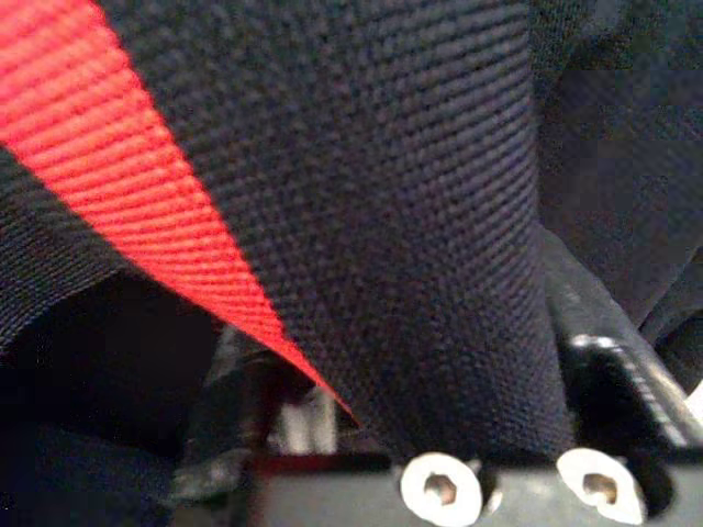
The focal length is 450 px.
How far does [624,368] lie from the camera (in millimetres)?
54

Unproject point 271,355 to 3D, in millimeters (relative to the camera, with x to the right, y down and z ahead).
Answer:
(-11, 14, 61)

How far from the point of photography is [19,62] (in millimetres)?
62

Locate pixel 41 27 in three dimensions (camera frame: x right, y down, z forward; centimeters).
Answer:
(-4.2, -3.1, 5.9)

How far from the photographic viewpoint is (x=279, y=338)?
60mm

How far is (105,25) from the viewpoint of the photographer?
0.057m

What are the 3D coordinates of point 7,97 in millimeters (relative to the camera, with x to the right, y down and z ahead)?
(-50, -23, 64)

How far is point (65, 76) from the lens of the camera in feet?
0.202

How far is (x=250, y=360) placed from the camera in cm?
6.0

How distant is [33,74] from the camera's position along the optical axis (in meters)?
0.063

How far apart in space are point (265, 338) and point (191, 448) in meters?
0.018

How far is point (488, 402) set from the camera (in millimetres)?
57

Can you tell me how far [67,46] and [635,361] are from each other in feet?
0.278

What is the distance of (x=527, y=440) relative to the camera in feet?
0.183
